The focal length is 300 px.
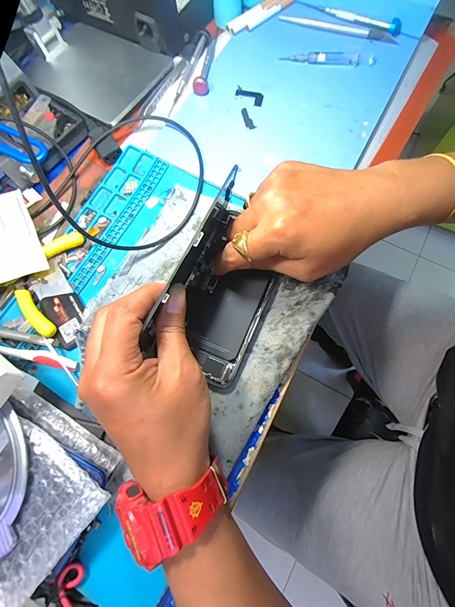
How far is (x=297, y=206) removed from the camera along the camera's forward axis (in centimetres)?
21.5

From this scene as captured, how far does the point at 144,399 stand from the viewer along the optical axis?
18.1cm

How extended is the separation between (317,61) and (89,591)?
0.558m

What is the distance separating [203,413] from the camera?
20.2 cm

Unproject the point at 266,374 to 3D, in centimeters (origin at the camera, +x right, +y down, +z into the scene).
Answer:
(3.3, 6.1, 26.1)

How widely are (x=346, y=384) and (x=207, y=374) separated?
90.0cm

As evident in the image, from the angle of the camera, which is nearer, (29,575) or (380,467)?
(29,575)

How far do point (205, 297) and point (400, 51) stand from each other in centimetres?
39.4

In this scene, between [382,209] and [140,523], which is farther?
[382,209]

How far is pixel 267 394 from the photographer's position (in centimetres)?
25.7

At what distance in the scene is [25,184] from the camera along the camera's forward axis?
1.076 feet

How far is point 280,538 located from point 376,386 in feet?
0.942

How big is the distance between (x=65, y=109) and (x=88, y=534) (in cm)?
41.9

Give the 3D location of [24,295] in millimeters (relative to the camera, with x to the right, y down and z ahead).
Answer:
(-188, -7, 286)

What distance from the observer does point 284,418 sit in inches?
38.63

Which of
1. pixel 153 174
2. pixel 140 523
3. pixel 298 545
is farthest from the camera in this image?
pixel 298 545

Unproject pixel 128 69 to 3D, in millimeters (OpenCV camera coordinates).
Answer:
(-118, -279, 364)

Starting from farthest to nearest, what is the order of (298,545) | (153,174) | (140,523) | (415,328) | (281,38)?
(415,328) > (298,545) > (281,38) > (153,174) > (140,523)

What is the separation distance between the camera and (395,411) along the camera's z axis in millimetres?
519

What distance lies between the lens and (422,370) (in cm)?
46.5

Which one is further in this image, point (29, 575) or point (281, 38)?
point (281, 38)

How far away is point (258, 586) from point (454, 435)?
279 mm

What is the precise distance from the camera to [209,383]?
25.9cm
